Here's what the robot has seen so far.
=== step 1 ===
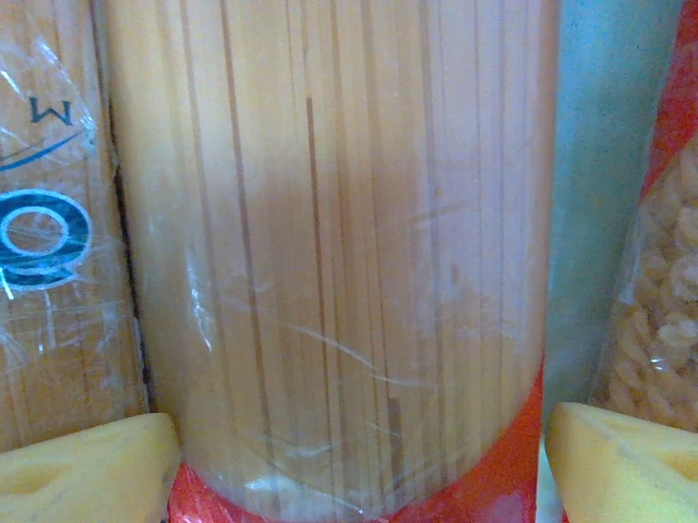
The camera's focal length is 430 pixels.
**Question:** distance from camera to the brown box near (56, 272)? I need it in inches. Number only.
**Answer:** 2.9

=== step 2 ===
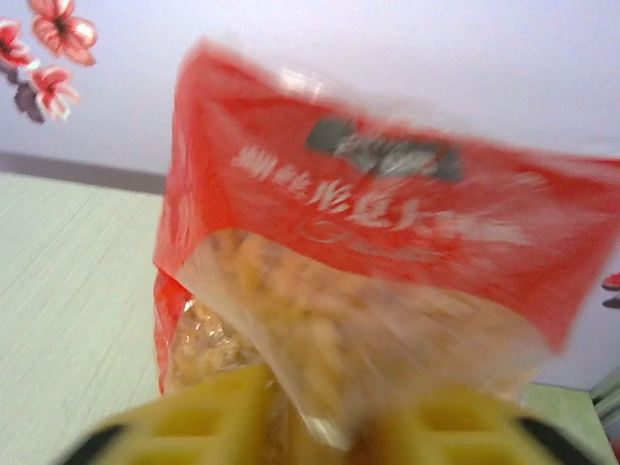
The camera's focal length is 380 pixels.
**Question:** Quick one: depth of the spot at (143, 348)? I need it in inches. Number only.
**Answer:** 7.0

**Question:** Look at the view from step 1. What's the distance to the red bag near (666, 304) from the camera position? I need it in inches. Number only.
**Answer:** 3.5

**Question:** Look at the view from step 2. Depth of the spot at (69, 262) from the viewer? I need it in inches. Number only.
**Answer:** 8.3

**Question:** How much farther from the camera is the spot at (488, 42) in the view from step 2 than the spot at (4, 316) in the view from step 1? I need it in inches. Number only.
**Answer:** 8.3

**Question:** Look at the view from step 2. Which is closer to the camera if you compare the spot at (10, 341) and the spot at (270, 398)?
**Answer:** spot at (270, 398)

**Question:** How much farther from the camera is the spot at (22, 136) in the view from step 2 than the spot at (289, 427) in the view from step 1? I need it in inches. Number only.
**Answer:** 12.6

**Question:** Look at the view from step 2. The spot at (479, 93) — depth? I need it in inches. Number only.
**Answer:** 11.9

